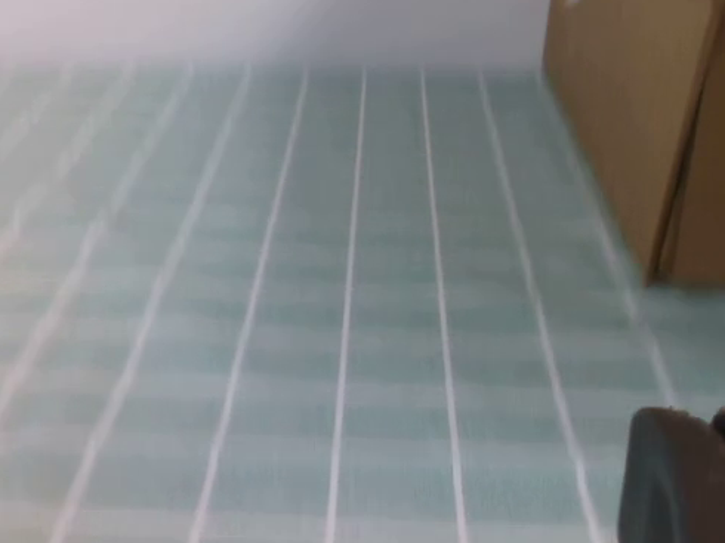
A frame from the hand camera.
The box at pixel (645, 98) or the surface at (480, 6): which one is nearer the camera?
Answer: The box at pixel (645, 98) sits closer.
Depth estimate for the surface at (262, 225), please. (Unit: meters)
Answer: The camera is 0.511 m from the surface at (262, 225).
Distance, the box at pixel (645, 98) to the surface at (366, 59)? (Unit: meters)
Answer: Around 0.313 m, point to point.
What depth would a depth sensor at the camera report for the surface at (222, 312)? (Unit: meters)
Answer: Its depth is about 0.435 m.
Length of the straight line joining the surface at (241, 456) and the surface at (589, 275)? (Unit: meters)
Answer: Close to 0.217 m.
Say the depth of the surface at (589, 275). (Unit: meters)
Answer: It's roughly 0.470 m from the lens.
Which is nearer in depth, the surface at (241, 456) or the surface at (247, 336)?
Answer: The surface at (241, 456) is the nearer one.
